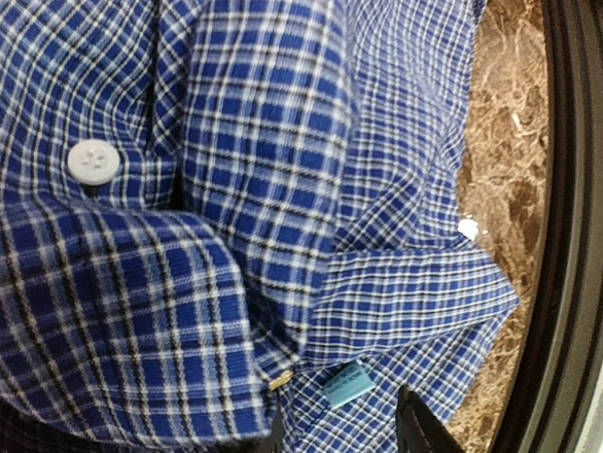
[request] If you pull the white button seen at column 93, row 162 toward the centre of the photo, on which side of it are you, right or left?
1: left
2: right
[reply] 2
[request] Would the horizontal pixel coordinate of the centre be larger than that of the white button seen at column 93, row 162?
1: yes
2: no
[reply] 1
